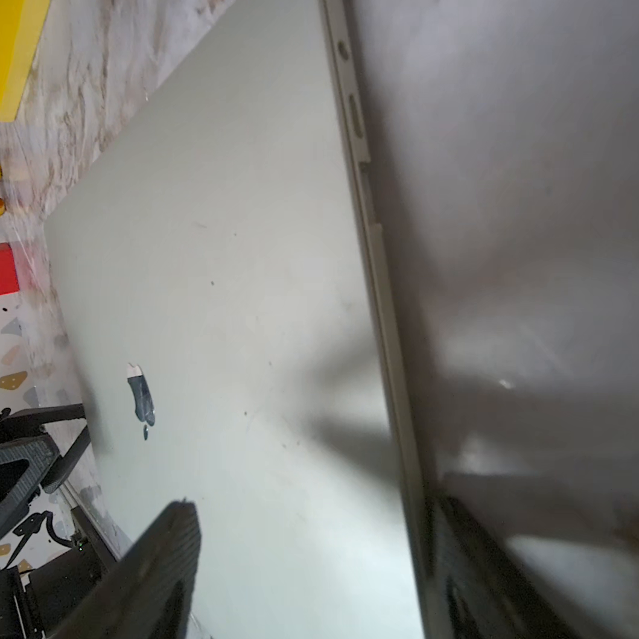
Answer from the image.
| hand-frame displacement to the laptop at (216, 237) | left by 3.3 centimetres / up by 4.3 centimetres / forward by 6.2 centimetres |
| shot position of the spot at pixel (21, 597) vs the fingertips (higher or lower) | lower |
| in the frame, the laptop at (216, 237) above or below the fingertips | above |
